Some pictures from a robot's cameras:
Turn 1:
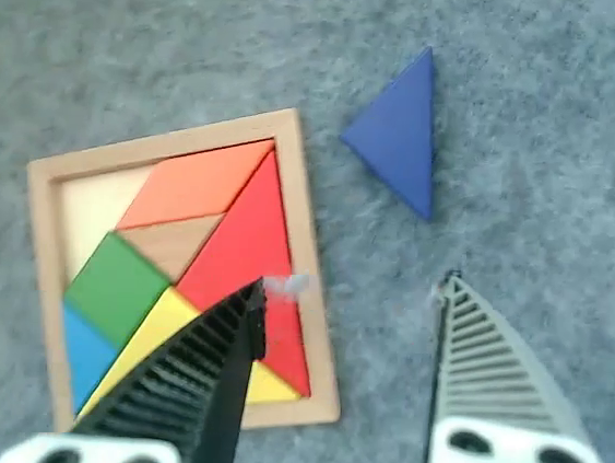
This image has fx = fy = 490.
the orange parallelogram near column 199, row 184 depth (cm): 19.8
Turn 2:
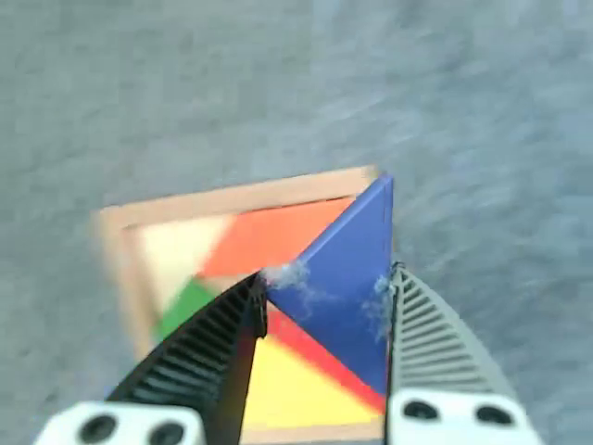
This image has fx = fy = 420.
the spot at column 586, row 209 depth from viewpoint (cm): 16.1
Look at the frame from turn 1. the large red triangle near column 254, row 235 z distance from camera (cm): 19.4
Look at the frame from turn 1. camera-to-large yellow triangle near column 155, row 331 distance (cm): 20.0
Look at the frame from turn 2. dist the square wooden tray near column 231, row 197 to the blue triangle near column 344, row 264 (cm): 7.0
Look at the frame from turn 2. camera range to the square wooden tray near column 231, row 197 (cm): 17.3
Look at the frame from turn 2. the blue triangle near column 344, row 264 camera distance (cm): 12.1
